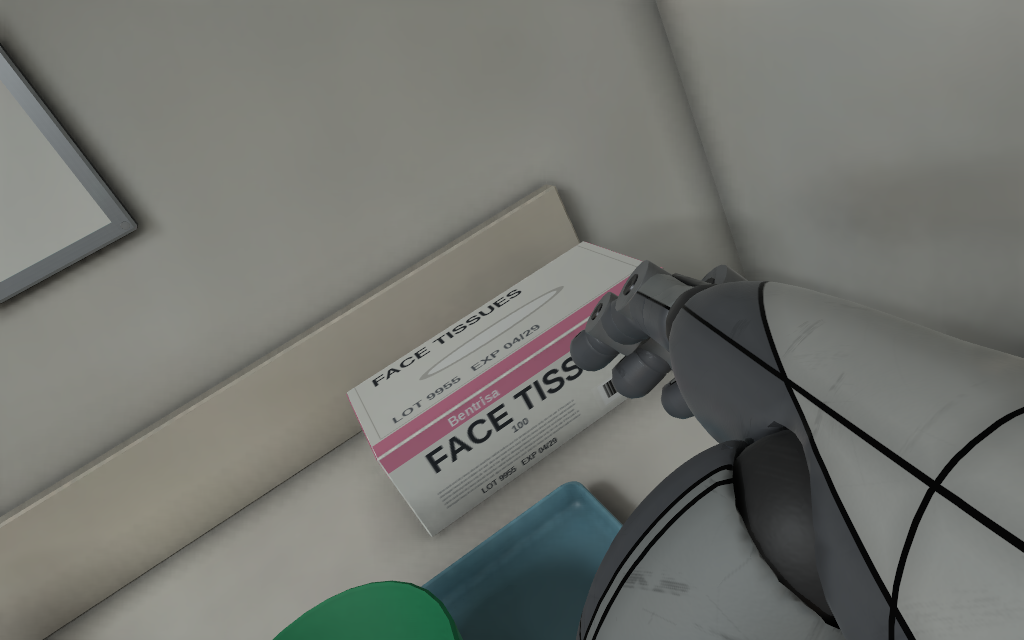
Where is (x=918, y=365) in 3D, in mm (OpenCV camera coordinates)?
(45, 5, 74)

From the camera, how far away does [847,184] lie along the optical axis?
527mm

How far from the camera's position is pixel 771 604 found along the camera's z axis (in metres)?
0.08

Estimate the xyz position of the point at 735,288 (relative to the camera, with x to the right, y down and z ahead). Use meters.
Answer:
(0.041, -0.006, 0.122)

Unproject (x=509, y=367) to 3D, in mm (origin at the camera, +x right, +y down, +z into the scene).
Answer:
(-2, 30, 420)

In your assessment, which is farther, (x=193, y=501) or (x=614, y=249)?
(x=614, y=249)

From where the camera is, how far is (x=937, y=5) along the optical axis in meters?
0.39

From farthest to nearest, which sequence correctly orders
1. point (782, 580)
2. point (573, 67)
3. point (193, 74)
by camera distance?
point (573, 67) → point (193, 74) → point (782, 580)

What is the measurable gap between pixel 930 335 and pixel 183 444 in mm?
551

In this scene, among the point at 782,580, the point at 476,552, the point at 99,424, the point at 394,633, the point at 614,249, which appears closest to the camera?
the point at 782,580

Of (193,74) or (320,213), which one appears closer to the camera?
(193,74)

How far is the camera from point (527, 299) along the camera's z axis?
49.2cm

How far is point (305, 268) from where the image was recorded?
54.6 centimetres

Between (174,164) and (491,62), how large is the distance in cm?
26.1

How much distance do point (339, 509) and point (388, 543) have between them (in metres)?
0.07

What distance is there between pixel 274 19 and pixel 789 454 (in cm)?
51.6

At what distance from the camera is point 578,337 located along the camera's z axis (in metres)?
0.23

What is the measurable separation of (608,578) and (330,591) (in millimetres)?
387

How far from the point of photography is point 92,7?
17.60 inches

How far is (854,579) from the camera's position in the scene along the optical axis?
65 mm

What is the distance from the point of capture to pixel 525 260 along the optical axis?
0.60 meters

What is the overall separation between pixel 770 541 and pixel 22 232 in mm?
530

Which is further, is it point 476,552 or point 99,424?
point 99,424
